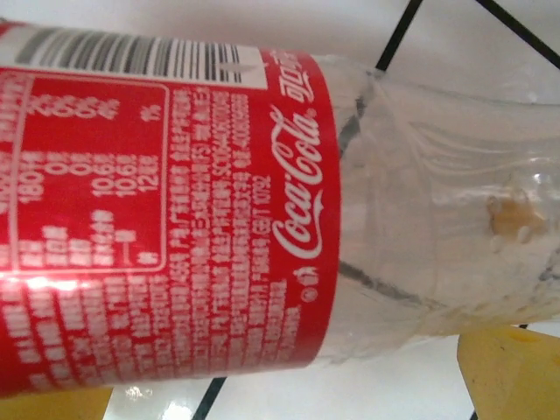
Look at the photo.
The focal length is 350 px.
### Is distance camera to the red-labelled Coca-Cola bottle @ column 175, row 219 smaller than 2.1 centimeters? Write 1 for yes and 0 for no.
0

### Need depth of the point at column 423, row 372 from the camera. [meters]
0.127 meters.

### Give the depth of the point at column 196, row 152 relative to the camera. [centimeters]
4.5 centimeters.

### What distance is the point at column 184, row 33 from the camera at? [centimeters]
9.5 centimeters.

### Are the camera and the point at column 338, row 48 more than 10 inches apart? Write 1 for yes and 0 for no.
0

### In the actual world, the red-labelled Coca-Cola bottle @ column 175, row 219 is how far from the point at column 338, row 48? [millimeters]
86 millimeters.

